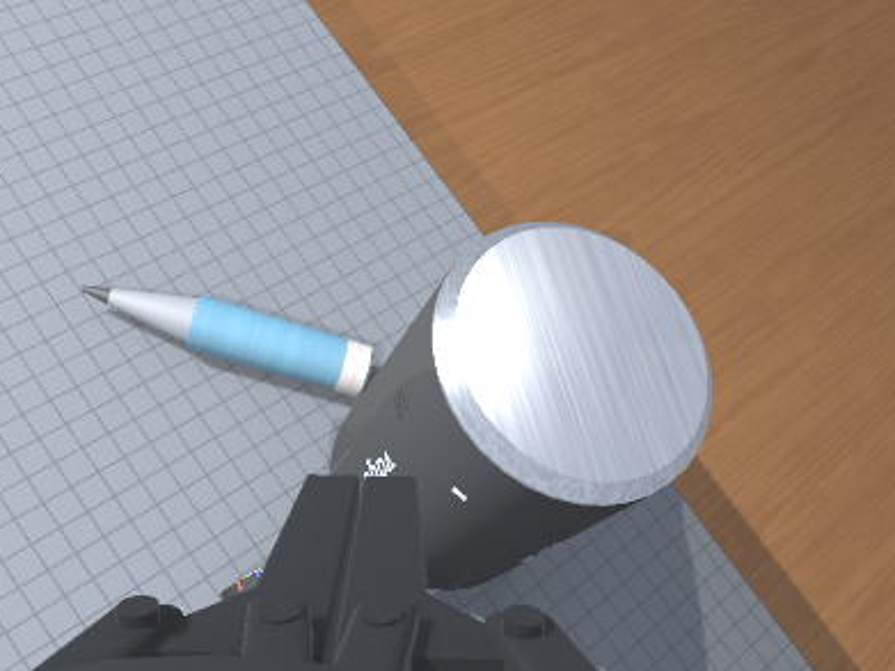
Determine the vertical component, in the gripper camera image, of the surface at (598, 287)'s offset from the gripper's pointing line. Move 15mm up.
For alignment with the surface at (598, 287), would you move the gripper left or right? Right.
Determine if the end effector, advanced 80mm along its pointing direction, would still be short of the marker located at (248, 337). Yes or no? Yes
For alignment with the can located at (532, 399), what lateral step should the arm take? Around 33mm to the right.
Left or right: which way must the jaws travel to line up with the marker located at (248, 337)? For the marker located at (248, 337), it's left.
